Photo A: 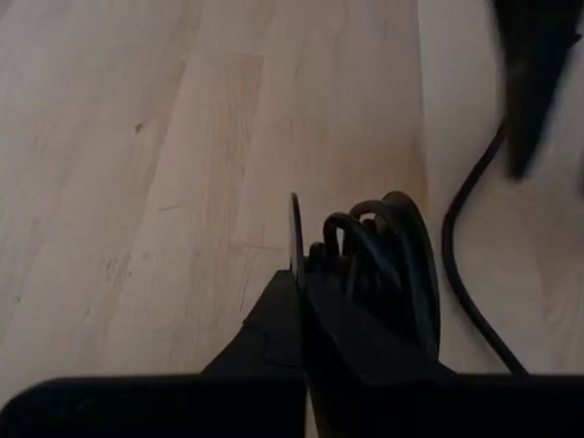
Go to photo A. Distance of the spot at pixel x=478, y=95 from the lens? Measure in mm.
212 mm
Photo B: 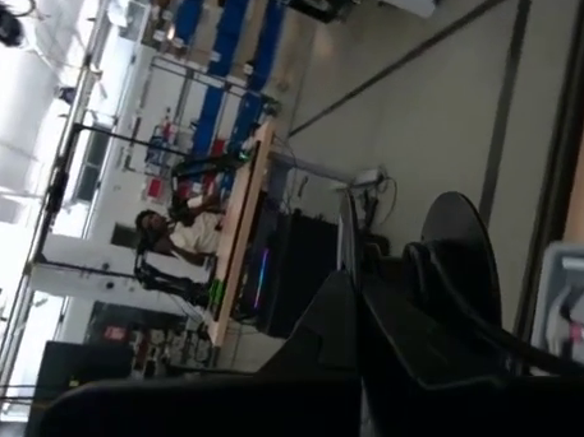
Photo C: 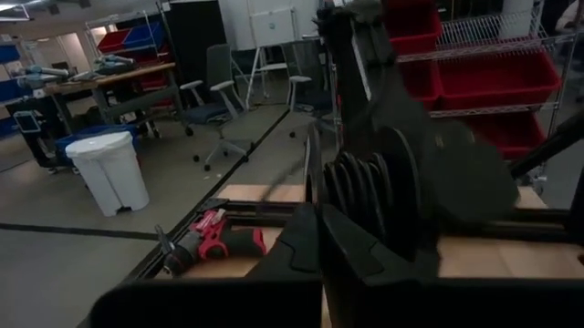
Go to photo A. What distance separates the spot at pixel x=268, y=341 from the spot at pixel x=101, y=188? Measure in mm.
150 mm
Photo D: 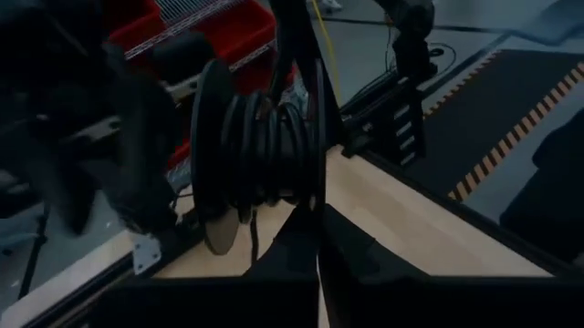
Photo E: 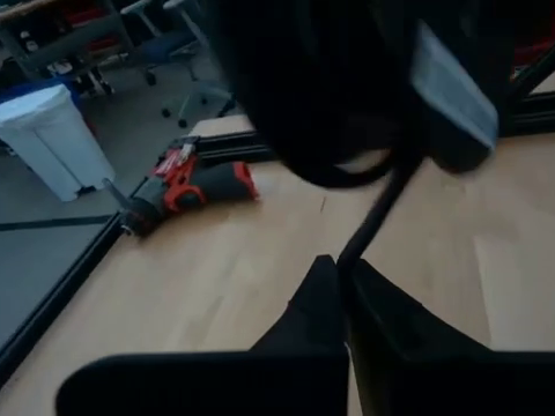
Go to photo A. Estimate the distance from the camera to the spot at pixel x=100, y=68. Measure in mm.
217 mm
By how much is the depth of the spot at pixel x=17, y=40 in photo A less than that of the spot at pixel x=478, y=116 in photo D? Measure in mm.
1324 mm
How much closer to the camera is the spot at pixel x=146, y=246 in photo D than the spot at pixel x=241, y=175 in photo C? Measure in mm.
2227 mm
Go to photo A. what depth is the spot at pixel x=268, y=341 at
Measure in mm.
66 mm
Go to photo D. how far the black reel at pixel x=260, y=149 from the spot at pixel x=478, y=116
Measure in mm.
1775 mm
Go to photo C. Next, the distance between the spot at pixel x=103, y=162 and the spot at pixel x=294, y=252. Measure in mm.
2643 mm
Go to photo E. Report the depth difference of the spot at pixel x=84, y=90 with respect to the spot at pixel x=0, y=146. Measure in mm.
587 mm
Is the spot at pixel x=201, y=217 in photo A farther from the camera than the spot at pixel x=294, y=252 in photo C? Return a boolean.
true
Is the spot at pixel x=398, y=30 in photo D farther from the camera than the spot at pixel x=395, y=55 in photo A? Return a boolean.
true
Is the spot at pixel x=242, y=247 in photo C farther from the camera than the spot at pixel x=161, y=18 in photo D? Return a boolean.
false
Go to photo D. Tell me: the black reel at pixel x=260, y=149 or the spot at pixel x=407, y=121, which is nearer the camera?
the black reel at pixel x=260, y=149
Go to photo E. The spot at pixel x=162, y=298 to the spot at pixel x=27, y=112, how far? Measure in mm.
2181 mm
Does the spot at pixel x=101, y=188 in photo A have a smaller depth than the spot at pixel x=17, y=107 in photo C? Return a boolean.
true
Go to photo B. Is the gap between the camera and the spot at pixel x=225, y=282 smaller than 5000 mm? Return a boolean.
true
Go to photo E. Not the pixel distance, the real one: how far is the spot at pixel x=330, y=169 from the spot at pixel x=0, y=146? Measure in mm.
4371 mm
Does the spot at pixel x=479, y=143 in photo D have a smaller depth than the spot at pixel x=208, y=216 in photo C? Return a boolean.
false
